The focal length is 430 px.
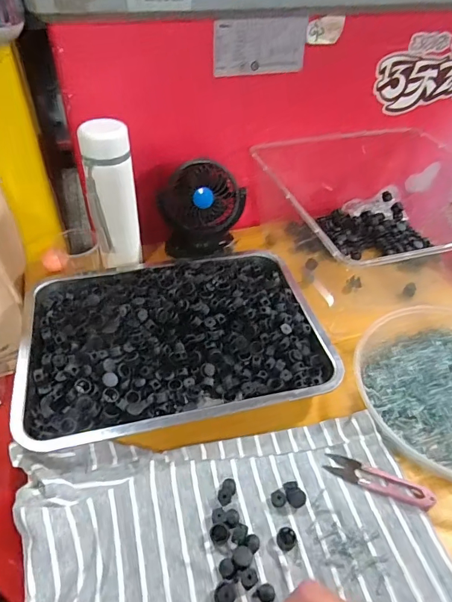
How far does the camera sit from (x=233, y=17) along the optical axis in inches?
21.03

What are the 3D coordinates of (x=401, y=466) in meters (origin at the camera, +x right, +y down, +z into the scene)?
(0.176, 0.166, 0.436)

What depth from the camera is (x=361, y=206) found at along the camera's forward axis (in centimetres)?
72.6

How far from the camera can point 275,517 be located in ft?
1.307

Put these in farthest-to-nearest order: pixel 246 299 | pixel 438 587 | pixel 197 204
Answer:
1. pixel 197 204
2. pixel 246 299
3. pixel 438 587

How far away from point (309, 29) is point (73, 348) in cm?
49.8

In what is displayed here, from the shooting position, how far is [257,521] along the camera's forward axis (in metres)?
0.395

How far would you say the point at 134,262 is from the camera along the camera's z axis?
2.088 feet

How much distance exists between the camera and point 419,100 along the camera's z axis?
68.6 cm

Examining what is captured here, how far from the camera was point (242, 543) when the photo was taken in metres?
0.372

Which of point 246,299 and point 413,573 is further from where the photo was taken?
point 246,299

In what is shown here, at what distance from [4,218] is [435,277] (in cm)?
61.9

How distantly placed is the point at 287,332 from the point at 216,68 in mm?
359

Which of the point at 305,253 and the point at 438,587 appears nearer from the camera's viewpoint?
the point at 438,587

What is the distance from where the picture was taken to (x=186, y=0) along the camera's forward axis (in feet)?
1.610

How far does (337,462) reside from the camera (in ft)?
1.429

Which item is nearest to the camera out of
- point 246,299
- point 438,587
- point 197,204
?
point 438,587

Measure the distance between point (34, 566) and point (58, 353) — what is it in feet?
0.706

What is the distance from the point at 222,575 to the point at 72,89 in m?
0.558

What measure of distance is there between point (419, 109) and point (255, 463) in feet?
1.996

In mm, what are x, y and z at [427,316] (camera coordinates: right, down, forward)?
(256, 20, 550)

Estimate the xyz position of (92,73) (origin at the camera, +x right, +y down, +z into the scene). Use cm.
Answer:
(-16.6, -28.2, 53.7)
